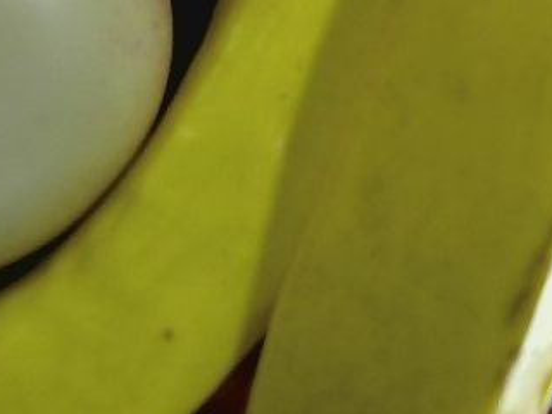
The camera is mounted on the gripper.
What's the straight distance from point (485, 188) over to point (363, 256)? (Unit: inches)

about 0.8 inches

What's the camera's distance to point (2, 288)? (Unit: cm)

about 12.4 centimetres

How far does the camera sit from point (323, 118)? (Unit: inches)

about 4.9 inches

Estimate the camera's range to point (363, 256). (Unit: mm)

about 115 millimetres

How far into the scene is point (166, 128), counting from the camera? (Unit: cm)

about 12.2 centimetres

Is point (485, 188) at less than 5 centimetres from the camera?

no

